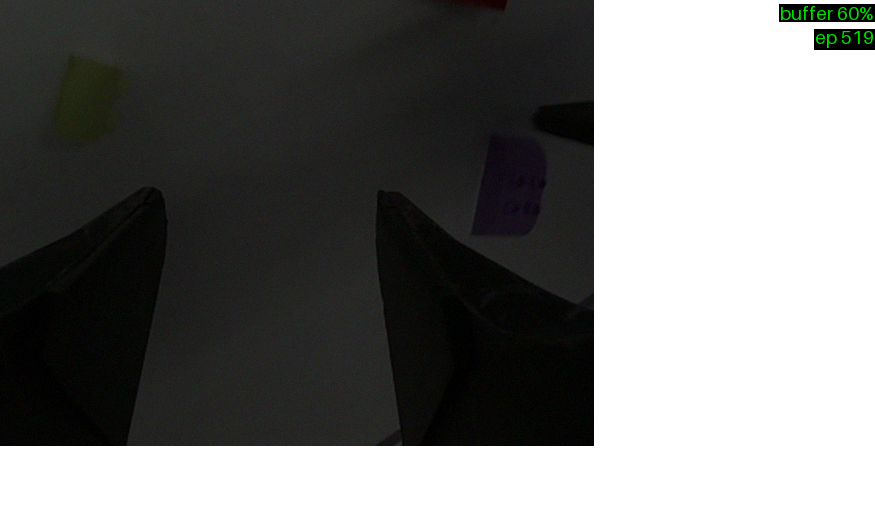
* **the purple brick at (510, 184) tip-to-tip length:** 6.1 centimeters
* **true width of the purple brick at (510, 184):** 3.7 centimeters
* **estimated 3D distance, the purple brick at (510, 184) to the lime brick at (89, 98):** 24.3 centimeters
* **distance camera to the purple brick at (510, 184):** 35.7 centimeters
